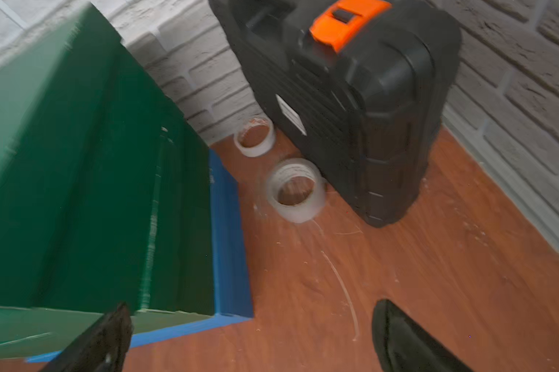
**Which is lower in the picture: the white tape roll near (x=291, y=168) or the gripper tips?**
The gripper tips

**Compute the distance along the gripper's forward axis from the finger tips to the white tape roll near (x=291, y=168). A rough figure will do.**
About 34 cm

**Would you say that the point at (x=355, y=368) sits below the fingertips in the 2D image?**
Yes

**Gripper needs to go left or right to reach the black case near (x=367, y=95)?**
Right

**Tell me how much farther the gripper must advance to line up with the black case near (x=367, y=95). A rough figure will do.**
About 11 cm

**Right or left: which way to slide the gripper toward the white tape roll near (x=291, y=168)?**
Right

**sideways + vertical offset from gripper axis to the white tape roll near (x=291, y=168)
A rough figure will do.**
6 cm to the right / 10 cm down

